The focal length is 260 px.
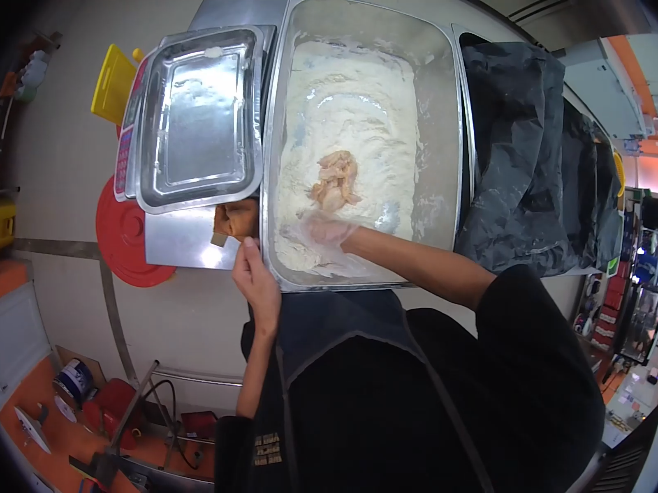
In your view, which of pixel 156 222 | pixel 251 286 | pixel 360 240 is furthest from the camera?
pixel 156 222

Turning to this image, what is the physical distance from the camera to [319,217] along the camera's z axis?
412 millimetres

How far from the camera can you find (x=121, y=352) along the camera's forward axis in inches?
48.63

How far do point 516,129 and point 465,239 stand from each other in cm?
23.7

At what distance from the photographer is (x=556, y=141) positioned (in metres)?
0.400

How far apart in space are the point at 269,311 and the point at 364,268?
16.6 cm

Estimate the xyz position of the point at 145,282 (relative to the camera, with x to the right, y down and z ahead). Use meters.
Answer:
(-0.798, 0.146, 0.883)

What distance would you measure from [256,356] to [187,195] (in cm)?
25.7

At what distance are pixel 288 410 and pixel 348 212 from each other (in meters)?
0.381

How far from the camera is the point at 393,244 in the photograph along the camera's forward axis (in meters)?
0.365

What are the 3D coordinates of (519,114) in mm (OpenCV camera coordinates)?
(348, -254, 325)

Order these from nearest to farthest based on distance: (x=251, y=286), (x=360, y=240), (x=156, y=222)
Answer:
(x=251, y=286), (x=360, y=240), (x=156, y=222)

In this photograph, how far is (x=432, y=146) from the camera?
44.2 centimetres

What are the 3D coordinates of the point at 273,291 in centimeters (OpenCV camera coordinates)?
(-7.5, 5.9, 32.9)

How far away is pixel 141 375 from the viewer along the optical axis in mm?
1270

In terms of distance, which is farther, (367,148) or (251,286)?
(367,148)

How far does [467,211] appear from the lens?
0.389m

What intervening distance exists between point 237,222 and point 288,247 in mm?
103

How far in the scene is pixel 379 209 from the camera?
1.692 feet

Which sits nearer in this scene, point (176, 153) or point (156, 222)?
point (176, 153)

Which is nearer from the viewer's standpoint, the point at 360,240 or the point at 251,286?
the point at 251,286

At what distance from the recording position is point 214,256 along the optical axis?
48.0 centimetres

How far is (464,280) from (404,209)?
0.241m
